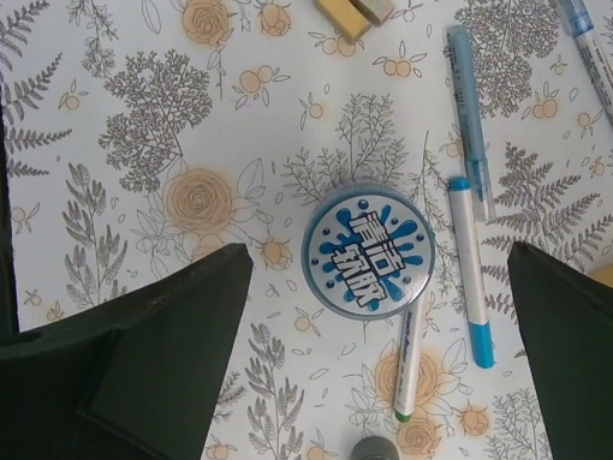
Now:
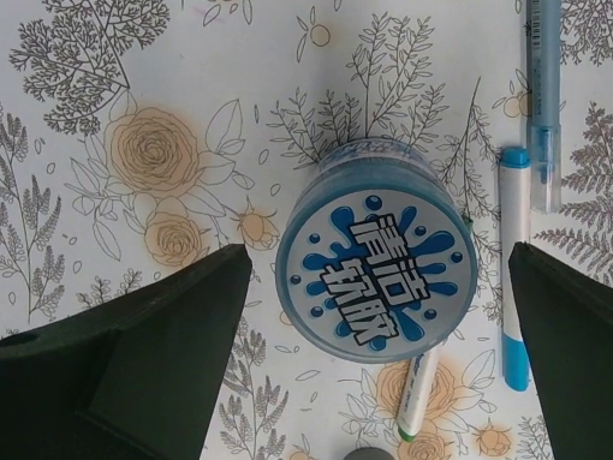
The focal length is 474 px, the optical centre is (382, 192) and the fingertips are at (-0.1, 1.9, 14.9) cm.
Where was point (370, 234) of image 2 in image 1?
[362, 226]
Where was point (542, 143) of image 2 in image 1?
[476, 172]
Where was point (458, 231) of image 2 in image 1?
[419, 220]
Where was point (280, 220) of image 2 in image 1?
[293, 244]
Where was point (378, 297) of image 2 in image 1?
[370, 270]
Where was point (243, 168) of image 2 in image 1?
[264, 208]
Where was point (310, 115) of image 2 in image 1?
[312, 166]
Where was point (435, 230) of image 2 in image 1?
[404, 219]
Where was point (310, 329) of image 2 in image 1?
[327, 298]
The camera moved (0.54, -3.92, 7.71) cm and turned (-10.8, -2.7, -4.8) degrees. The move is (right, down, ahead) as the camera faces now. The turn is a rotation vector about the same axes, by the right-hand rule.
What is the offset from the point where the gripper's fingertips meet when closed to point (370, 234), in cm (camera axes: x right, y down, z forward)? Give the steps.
Match in image 1: (362, 226)
Lens distortion: small
Corrected for the turn = (362, 226) rotated by (10.8, 2.7, 4.8) degrees = (385, 136)
Parallax in y = 136 - 234 = -98 px
Pixels from centre = 136 - 192 = -56 px
Depth = (focal length * move down - pixels from centre * move ahead) / parallax = (474 * (-3.92) - (-56) * 7.71) / (-98) = (-1858.08 - (-431.76)) / (-98) = -1426.32 / (-98) = 14.6 cm
Right of the camera = (x - centre x) * depth / focal length = (370 - 382) * 14.6 / 474 = -0.4 cm
Down from the camera = (y - centre y) * depth / focal length = (234 - 192) * 14.6 / 474 = 1.3 cm
From the fingertips = (right, down, depth) - fingertips = (-0.4, 1.3, 14.6) - (-0.1, 1.9, 14.9) = (-0.3, -0.6, -0.3) cm
Between the fingers? yes
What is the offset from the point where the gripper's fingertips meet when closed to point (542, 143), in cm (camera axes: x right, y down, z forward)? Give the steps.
Match in image 1: (476, 172)
Lens distortion: small
Corrected for the turn = (476, 172) rotated by (10.8, 2.7, 4.8) degrees = (507, 89)
Parallax in y = 89 - 143 = -54 px
Pixels from centre = 89 - 192 = -103 px
Depth = (focal length * move down - pixels from centre * move ahead) / parallax = (474 * (-3.92) - (-103) * 7.71) / (-54) = (-1858.08 - (-794.13)) / (-54) = -1063.95 / (-54) = 19.7 cm
Right of the camera = (x - centre x) * depth / focal length = (542 - 382) * 19.7 / 474 = 6.6 cm
Down from the camera = (y - centre y) * depth / focal length = (143 - 192) * 19.7 / 474 = -2.0 cm
From the fingertips = (right, down, depth) - fingertips = (6.6, -2.0, 19.7) - (-0.1, 1.9, 14.9) = (6.7, -3.9, 4.8) cm
Between the fingers? no
